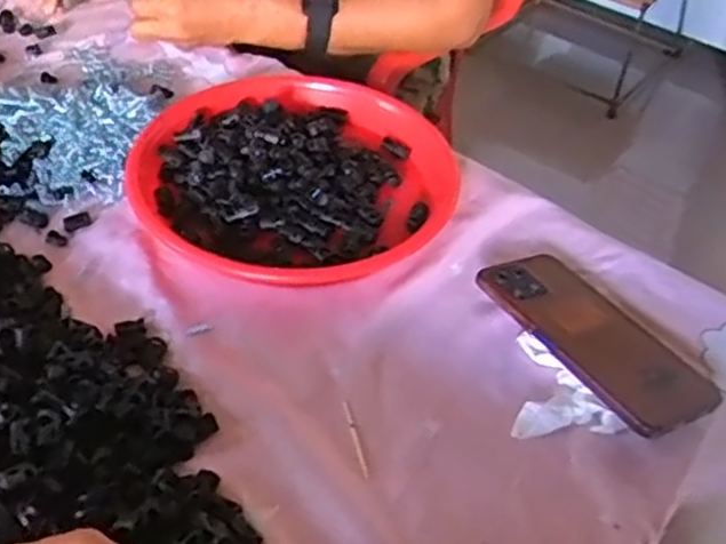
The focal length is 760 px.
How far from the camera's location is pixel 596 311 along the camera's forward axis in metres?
0.525

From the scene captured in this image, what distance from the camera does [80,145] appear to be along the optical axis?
61.2cm

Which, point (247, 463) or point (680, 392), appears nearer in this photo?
point (247, 463)

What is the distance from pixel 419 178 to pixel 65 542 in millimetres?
424

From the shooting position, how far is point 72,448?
0.408 meters

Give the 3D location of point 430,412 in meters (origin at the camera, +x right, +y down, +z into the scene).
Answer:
(0.042, 0.087, 0.479)

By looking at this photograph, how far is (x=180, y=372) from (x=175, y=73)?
1.209 feet

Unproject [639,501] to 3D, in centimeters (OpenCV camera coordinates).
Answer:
(15.9, 13.2, 44.6)

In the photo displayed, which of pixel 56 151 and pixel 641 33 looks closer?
pixel 56 151

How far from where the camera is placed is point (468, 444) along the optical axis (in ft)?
1.527

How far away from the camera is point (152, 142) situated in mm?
618

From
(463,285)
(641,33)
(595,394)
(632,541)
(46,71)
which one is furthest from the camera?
(641,33)

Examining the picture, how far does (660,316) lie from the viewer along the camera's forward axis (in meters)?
0.557

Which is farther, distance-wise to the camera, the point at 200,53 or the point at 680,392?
the point at 200,53

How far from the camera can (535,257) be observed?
1.887 feet

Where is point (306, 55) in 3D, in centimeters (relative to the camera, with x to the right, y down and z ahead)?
(-5.8, -22.3, 78.4)

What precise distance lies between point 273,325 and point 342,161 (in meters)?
0.180

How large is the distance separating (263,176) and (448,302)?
0.173m

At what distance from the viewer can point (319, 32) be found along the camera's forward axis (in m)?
0.762

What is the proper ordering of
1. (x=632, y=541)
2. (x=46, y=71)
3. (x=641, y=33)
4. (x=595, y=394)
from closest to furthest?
1. (x=632, y=541)
2. (x=595, y=394)
3. (x=46, y=71)
4. (x=641, y=33)

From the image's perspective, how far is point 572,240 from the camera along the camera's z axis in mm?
606

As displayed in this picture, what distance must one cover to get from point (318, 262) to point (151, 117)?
0.217 metres

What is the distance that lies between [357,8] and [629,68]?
1.434 metres
